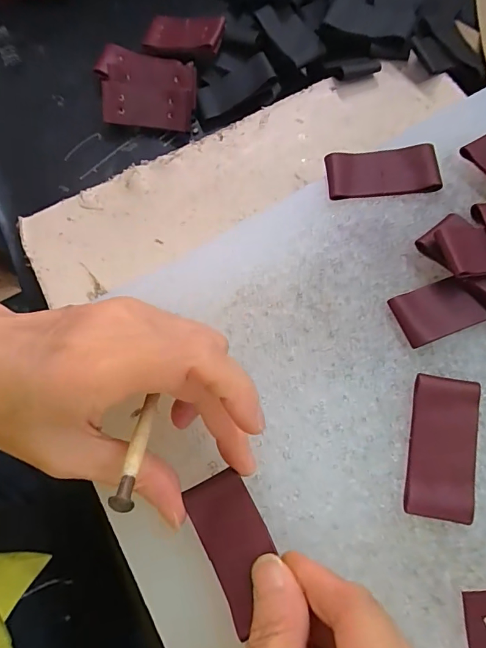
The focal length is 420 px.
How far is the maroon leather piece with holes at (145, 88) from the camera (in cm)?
30.6
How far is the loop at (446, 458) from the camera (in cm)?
18.9
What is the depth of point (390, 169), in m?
0.23
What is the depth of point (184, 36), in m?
0.31
